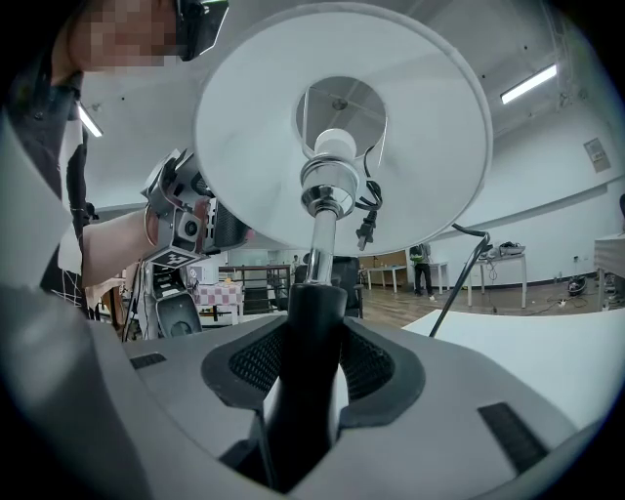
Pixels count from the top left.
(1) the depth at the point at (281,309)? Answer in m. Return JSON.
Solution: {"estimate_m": 2.189}
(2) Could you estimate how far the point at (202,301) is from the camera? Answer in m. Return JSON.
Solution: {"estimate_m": 1.304}
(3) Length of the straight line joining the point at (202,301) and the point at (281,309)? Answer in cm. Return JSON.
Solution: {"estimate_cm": 118.0}
